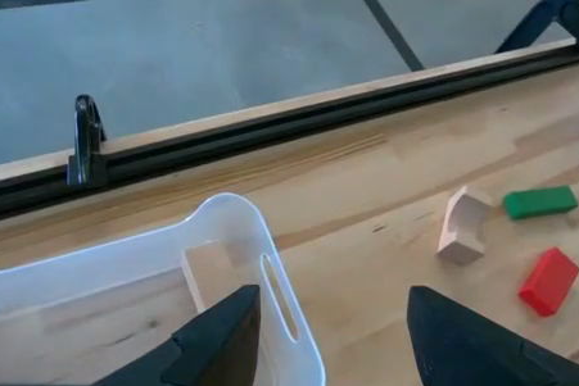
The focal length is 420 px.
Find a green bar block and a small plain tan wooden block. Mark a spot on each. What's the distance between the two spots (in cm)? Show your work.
Green bar block: at (535, 203), depth ≈ 40.6 cm
Small plain tan wooden block: at (461, 248), depth ≈ 35.2 cm
Difference in the image plane ≈ 10.3 cm
Depth difference = 40.6 − 35.2 = 5.4 cm
Straight-line distance = √(difference in the image plane² + depth difference²) = √(10.3² + 5.4²) = 11.6 cm
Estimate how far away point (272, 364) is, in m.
0.300
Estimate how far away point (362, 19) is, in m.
1.888
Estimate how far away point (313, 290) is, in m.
0.332
